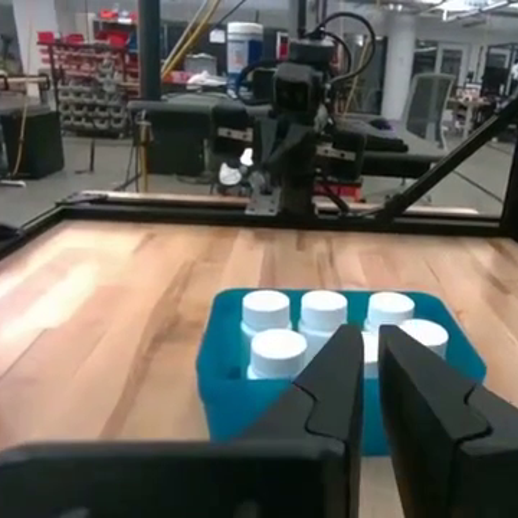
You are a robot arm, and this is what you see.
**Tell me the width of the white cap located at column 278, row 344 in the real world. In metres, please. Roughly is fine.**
0.03

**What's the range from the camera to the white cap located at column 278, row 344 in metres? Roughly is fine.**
0.30

